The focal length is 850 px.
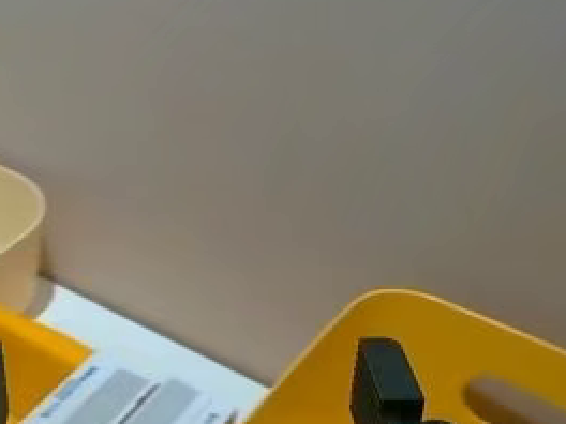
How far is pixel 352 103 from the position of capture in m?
0.43

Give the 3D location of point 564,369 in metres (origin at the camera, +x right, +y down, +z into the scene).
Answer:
(0.130, 0.074, 0.425)

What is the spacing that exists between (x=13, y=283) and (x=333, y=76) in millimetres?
240

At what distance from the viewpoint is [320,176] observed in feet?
1.50

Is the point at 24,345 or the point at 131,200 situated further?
the point at 131,200

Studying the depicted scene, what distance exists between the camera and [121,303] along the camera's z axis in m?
0.57

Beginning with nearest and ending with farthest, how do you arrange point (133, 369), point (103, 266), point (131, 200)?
point (133, 369)
point (131, 200)
point (103, 266)

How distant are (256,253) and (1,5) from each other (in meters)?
0.22

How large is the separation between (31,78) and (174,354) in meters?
0.20

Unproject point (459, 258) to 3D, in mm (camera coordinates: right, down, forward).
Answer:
(86, 23, 444)

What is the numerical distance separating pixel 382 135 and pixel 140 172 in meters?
0.16

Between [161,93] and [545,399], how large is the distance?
10.02 inches

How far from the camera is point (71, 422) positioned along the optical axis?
352mm

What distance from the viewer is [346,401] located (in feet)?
1.56

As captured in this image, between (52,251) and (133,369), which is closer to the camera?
(133,369)

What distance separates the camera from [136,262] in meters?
0.55

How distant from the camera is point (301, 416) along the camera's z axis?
1.366 ft

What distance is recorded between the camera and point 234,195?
48.9 cm

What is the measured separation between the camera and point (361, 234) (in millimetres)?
463

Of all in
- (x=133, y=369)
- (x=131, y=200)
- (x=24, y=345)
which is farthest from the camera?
(x=131, y=200)

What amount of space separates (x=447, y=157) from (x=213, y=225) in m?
0.15

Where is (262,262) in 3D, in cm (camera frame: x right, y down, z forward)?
(-1.3, 2.9, 50.1)

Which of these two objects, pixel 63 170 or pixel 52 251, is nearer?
pixel 63 170
